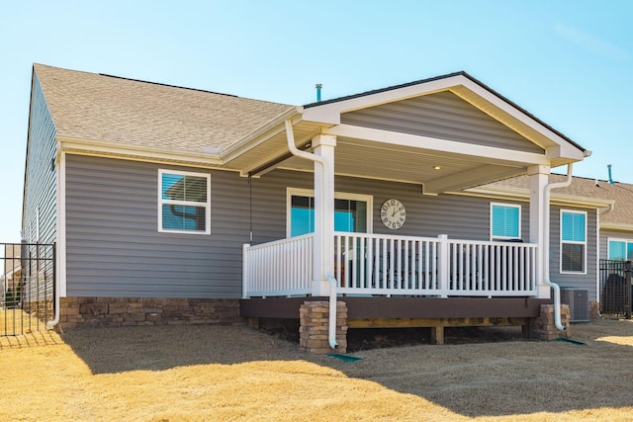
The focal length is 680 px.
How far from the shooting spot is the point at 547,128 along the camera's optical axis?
36.7 ft

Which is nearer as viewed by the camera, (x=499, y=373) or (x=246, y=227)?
(x=499, y=373)

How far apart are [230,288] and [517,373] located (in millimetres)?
5798

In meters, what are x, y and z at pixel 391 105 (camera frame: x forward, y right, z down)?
(10.24, 1.12, -1.59)

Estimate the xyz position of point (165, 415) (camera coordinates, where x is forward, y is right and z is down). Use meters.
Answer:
(6.00, -1.33, 1.80)

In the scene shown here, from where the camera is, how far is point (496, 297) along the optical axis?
1138 centimetres

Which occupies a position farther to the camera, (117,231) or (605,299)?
(605,299)

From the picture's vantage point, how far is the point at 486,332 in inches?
500

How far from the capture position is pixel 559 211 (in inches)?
643

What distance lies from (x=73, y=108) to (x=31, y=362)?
5.57 metres

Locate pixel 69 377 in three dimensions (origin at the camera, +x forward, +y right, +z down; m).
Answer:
(7.67, -2.78, 1.87)

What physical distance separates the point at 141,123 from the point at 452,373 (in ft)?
25.0

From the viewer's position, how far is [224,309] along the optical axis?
1216 centimetres

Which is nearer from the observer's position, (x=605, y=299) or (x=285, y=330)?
(x=285, y=330)

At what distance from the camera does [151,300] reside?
1157cm

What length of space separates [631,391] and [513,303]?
3.92 m

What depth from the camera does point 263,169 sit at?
12.0 m

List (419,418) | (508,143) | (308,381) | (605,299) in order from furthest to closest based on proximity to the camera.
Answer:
(605,299)
(508,143)
(308,381)
(419,418)

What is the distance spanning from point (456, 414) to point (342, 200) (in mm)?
7639

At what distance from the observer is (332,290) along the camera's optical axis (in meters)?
9.28

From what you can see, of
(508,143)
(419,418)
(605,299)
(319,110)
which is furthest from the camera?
(605,299)

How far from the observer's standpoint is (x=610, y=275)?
62.2 feet

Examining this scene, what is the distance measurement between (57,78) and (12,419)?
34.2ft
